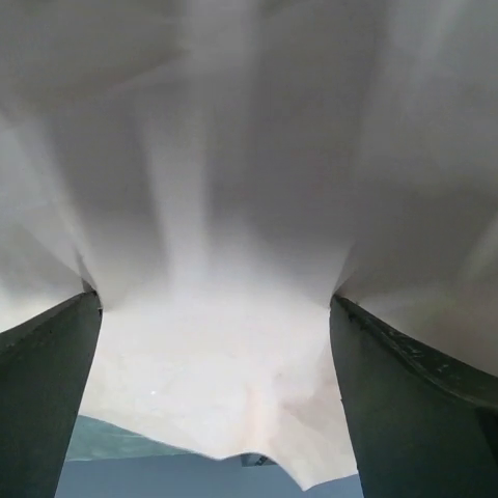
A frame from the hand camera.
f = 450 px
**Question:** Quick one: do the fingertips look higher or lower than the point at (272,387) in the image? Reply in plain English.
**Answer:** In the image, the fingertips appear higher than the point at (272,387).

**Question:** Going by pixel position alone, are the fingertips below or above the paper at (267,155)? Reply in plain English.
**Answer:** The fingertips appear below the paper at (267,155) in the frame.

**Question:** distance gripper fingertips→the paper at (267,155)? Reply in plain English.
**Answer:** Measured at the fingertips, my distance to the paper at (267,155) is 0.061 m.

